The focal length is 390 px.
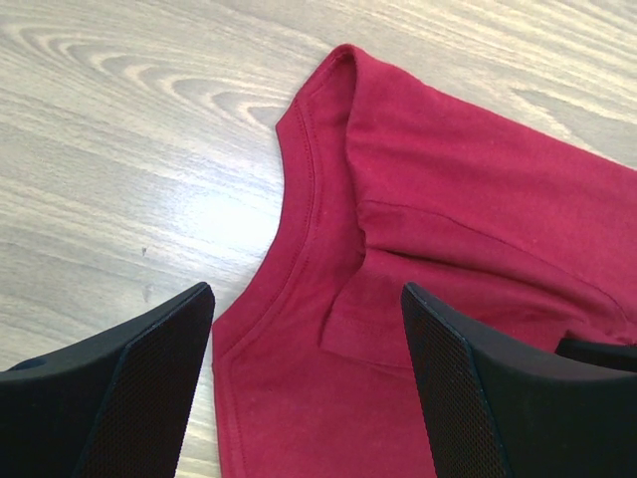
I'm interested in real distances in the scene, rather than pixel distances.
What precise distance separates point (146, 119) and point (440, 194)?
19.5 centimetres

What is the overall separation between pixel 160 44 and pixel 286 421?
0.252 metres

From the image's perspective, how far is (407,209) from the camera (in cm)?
24.4

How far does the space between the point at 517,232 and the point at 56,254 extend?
0.296 meters

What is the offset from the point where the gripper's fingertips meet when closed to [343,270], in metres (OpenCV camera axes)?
(0.020, 0.000, 0.100)

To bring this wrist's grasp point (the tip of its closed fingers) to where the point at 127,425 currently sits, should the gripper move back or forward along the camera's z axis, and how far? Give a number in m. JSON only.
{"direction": "back", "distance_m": 0.065}

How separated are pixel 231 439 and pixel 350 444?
76 mm

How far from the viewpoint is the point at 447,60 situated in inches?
10.51

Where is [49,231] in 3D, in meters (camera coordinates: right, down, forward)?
(-0.165, -0.008, 0.234)

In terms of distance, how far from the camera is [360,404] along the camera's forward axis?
25.0cm

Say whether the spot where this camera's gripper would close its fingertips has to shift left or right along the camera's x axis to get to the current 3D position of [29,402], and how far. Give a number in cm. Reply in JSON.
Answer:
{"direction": "left", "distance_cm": 3.7}

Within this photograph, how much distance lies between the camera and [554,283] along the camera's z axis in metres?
0.253

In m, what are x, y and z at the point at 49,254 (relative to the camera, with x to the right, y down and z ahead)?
(-0.165, 0.006, 0.233)

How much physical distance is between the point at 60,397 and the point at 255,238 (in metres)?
0.187

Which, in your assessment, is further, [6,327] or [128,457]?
[6,327]

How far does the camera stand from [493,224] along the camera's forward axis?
0.261 m

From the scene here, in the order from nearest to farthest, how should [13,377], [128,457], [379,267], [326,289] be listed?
[13,377] < [128,457] < [379,267] < [326,289]

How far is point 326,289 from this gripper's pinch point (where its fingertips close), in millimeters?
99

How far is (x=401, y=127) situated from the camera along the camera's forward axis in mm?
254

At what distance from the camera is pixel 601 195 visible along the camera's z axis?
0.270 metres

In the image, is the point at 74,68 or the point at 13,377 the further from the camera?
the point at 74,68

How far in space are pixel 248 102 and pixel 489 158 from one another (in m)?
0.164

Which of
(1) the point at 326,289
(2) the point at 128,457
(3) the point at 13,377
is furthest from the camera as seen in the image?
(1) the point at 326,289

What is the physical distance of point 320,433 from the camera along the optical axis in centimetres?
24.7

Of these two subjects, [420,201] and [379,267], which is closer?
[379,267]

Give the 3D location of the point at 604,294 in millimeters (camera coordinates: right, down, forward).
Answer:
(192, 34, 261)

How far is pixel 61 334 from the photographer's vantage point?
0.232 m
